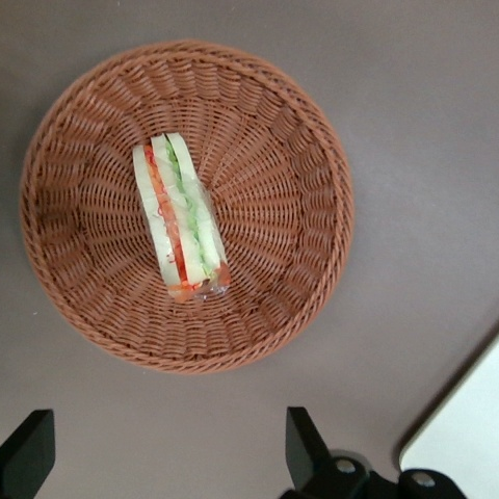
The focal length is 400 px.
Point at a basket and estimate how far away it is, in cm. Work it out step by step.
Location: (79, 282)
Opposite edges: (163, 44), (210, 371)
Apparent size = sqrt((210 - 163)^2 + (371 - 44)^2) = 330 px
Actual size ≈ 29.0 cm
Depth = focal length * actual size / apparent size = 400 * 29.0 / 330 = 35.2 cm
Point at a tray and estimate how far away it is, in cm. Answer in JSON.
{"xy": [496, 415], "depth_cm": 46.1}
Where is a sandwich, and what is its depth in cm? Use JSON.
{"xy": [180, 216], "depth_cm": 31.0}
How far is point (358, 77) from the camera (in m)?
0.38
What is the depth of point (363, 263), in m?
0.42
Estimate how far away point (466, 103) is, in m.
0.38
